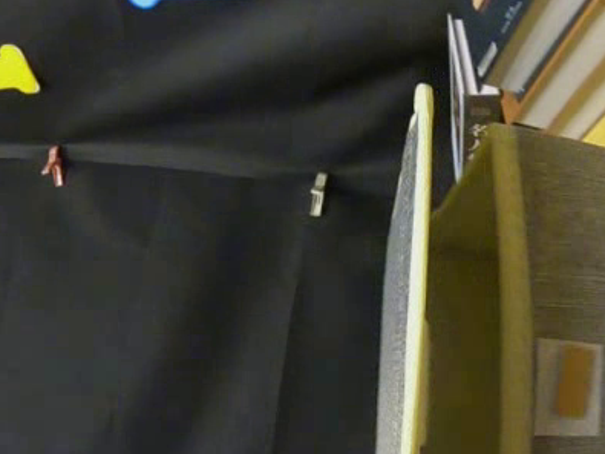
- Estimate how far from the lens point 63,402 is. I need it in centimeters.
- That's 116.4 centimeters.
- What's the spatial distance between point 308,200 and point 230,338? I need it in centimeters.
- The distance is about 43.6 centimeters.
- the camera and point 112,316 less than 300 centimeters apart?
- Yes
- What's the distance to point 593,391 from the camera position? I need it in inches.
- 6.3 inches from the camera.
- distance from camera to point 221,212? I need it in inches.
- It's roughly 51.5 inches from the lens.
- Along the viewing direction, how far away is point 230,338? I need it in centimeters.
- I'd estimate 118.4 centimeters.
